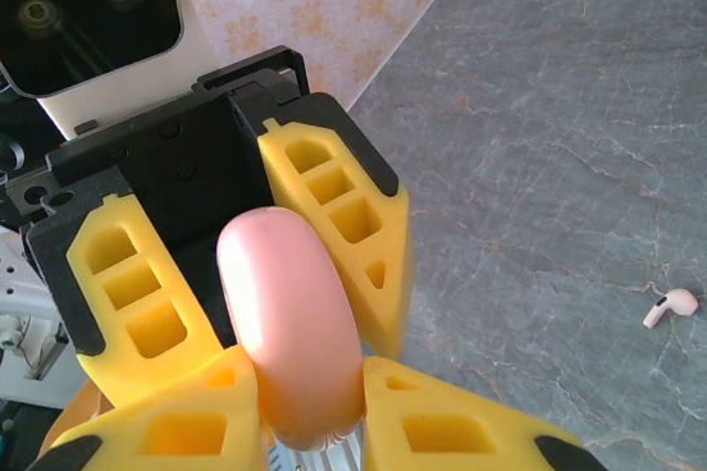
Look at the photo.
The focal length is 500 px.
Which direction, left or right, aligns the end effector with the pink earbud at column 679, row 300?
Right.
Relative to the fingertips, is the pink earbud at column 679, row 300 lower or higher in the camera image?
Higher.
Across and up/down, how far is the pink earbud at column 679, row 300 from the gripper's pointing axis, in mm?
219 mm right, then 117 mm down.
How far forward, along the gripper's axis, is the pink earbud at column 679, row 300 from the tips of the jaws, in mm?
173 mm.
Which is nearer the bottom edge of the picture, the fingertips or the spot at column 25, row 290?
The fingertips.
